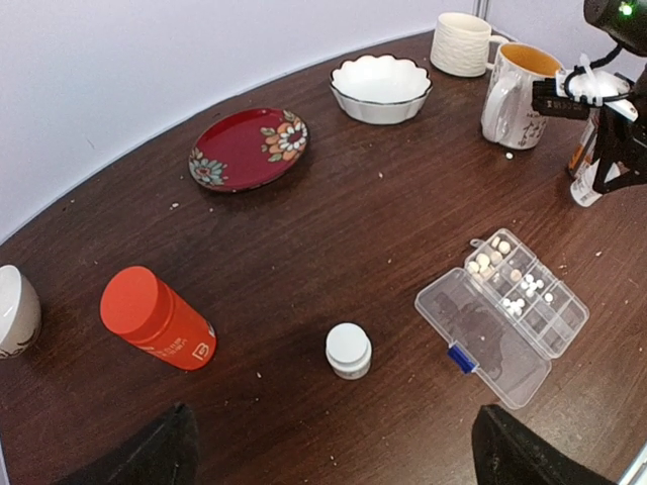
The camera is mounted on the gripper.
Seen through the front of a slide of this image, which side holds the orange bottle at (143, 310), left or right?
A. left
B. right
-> A. left
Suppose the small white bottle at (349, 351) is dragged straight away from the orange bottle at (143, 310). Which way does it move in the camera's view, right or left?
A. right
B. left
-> A. right
